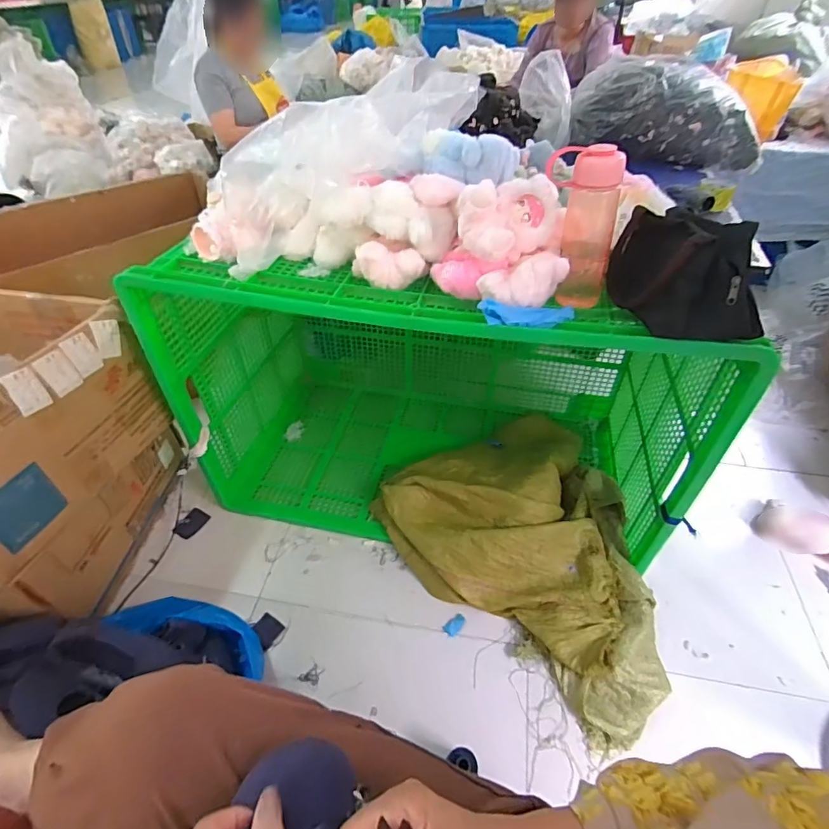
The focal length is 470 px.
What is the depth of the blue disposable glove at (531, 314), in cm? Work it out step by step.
Endpoints: (477, 307), (574, 317)
True size ≈ 14.3 cm
Apparent size = √((574 - 477)² + (317 - 307)²) = 98 px
Distance = focal length × true size / apparent size = 470 × 14.3 / 98 = 68.6 cm
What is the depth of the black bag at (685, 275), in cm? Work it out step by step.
Endpoints: (606, 274), (750, 274)
True size ≈ 20.4 cm
Apparent size = 750 - 606 = 144 px
Distance = focal length × true size / apparent size = 470 × 20.4 / 144 = 66.6 cm
